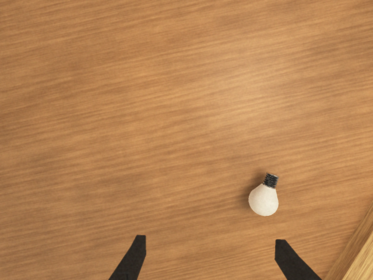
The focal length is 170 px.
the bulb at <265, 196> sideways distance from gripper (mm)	right by 64
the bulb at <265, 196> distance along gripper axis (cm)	8
